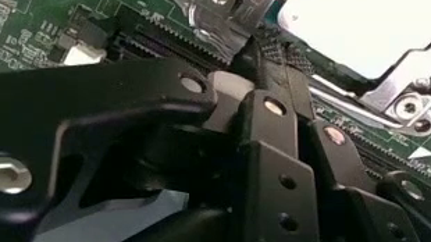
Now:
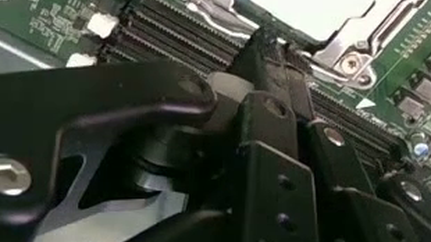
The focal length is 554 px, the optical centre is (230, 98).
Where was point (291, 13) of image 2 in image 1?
[334, 43]
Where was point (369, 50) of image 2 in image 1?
out of view
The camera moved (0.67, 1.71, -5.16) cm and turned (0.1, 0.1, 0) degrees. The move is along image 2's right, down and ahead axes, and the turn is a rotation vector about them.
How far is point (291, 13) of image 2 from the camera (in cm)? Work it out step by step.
In image 1: (334, 43)
Lens distortion: small
Corrected for the turn = (334, 43) rotated by (-0.1, -0.1, 0) degrees = (333, 44)
Parallax in x = 333 - 291 = 42 px
Pixels from centre = 333 - 230 = 103 px
Depth = (focal length * move right - pixels from centre * move ahead) / parallax = (554 * 0.67 - 103 * (-5.16)) / 42 = (371.18 - (-531.48)) / 42 = 902.66 / 42 = 21.5 cm
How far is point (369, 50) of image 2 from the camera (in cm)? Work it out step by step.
In image 1: out of view, so can't triangulate
Depth by eye: about 22.3 cm
